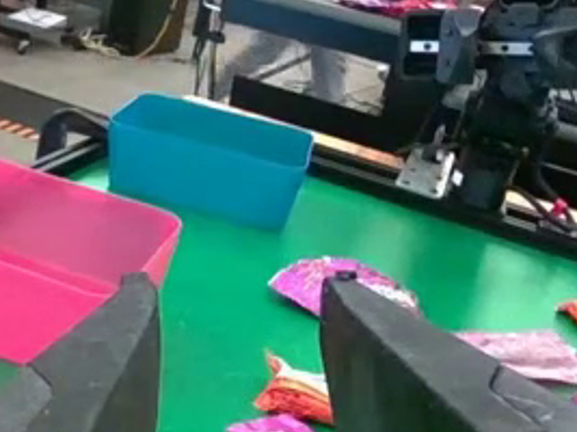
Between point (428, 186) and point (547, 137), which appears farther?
point (428, 186)

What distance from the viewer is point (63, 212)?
477 millimetres

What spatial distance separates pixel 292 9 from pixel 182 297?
2.313ft

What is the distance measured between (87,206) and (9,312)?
119 mm

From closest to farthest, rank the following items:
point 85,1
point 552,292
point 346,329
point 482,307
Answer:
point 346,329 < point 482,307 < point 552,292 < point 85,1

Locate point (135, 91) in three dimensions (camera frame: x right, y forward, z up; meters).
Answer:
(-0.860, 3.810, 0.695)

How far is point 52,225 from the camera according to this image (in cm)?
48.2

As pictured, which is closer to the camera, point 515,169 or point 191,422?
point 191,422

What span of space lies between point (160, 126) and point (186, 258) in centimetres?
21.6

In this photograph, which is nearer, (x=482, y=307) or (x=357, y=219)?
(x=482, y=307)

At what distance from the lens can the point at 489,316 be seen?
1.946 feet

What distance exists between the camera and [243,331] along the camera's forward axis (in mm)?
486

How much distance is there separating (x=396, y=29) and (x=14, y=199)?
28.28 inches

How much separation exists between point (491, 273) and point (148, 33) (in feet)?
13.303

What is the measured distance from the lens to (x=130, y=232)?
475 mm

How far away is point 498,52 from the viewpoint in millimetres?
587

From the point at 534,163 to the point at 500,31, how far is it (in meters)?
0.205

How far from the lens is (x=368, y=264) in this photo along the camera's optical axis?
2.052ft

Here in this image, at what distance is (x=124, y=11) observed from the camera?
429.5 centimetres

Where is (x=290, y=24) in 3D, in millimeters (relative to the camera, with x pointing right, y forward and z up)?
(1, 1103, 302)

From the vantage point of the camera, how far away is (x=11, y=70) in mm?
3680

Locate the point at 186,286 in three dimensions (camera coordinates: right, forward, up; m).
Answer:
(-0.077, 0.521, -0.052)

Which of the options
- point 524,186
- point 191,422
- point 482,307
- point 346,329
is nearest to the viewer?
point 346,329
